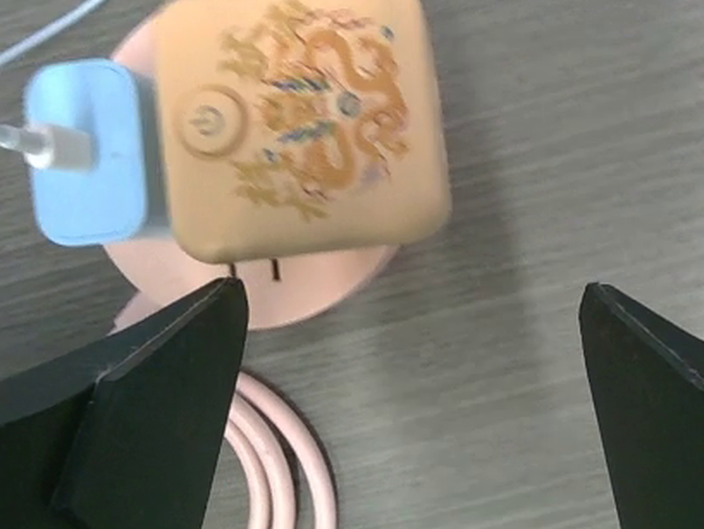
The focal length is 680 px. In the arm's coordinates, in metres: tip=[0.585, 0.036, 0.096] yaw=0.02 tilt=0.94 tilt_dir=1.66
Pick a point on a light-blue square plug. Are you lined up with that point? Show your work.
Light-blue square plug: at (112, 200)
Going straight down, the gripper lands at: (434, 285)
Gap right in the picture: about -0.070 m
Gap up in the picture: about 0.021 m
Picture right, in the arm's axes = (cos(yaw), sin(yaw)) = (cos(0.02), sin(0.02)) = (1.000, 0.020)
Picture up, in the arm's axes = (-sin(yaw), cos(yaw)) = (-0.020, 1.000)
Move = gap right * picture right + gap up * picture up = -0.070 * (1.000, 0.020) + 0.021 * (-0.020, 1.000) = (-0.070, 0.020) m
Target = tip + move = (0.585, 0.036) + (-0.070, 0.020) = (0.515, 0.056) m
Distance to move = sqrt((-0.070)^2 + 0.020^2) = 0.073 m
Lined up (within 0.02 m)? 0.073 >= 0.02, so no
